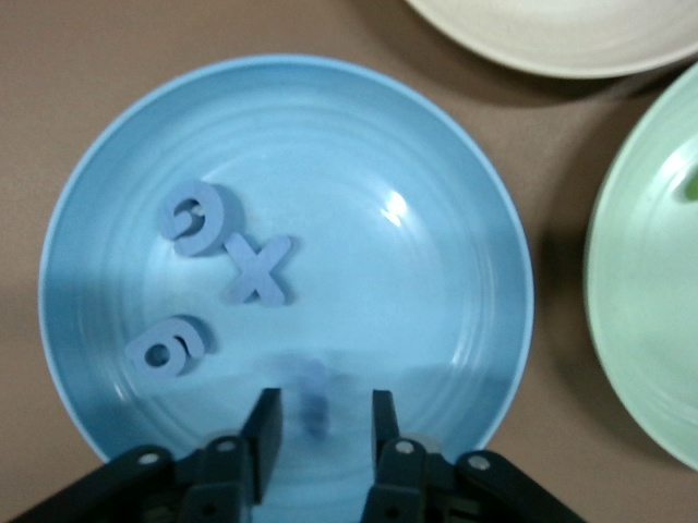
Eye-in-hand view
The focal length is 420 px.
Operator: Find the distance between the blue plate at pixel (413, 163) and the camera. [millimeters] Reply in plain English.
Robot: The camera is 181 mm from the blue plate at pixel (413, 163).
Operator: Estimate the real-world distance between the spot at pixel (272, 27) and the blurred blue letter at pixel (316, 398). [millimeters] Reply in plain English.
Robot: 165 mm or so.
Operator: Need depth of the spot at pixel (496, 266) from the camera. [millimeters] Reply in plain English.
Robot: The depth is 175 mm.
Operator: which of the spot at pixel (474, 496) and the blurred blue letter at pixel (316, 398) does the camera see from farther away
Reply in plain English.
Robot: the blurred blue letter at pixel (316, 398)
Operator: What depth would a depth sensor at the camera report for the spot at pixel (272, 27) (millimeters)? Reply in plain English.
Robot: That's 181 mm.
